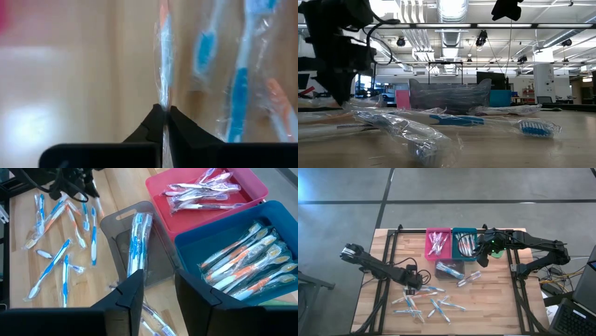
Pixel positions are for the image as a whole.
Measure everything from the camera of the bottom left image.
Measured against the claw, the blue tray at (187, 250) lies right.
Relative to where the gripper currently aims, the pink tray at (253, 189) lies 26 cm right and 7 cm up.
Ignoring sideways offset, the blue tray at (187, 250) is ahead of the fingertips along the gripper's axis by 27 cm.
The camera sees the pink tray at (253, 189) at a depth of 38 cm.
